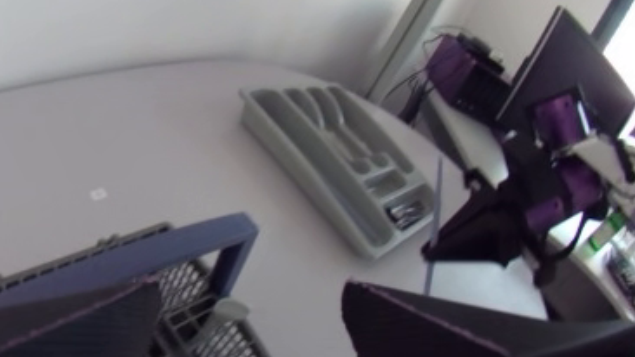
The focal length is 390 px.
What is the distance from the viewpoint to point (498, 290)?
2.303ft

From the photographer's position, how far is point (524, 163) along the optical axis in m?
0.303

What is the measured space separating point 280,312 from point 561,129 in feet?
1.217

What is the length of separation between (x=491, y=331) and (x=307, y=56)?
114.0 centimetres

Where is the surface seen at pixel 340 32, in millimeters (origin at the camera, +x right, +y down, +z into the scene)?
(84, -455, 1169)

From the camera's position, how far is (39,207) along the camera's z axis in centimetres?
37.7

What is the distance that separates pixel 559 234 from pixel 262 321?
1.111 meters

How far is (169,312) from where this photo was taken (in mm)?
256

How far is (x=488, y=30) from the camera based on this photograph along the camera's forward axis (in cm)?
201.2

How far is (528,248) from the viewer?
0.307 m

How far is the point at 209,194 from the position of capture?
52.6 centimetres

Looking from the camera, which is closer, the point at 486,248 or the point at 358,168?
the point at 486,248

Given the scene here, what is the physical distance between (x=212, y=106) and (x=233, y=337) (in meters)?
0.499

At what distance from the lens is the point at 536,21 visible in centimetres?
182.9

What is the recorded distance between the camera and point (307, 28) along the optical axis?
103.2 centimetres

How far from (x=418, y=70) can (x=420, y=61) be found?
153 millimetres

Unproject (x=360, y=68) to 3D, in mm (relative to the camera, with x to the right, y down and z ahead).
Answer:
(170, -417, 1455)

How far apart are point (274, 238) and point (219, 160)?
156mm

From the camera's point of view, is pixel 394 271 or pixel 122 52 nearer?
pixel 394 271

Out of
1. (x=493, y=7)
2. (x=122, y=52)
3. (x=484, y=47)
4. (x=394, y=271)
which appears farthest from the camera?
(x=493, y=7)

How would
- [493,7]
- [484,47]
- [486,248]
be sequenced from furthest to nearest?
[493,7], [484,47], [486,248]

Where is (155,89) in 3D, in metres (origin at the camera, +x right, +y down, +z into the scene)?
(-0.285, -0.163, 0.646)

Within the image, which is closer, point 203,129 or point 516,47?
point 203,129
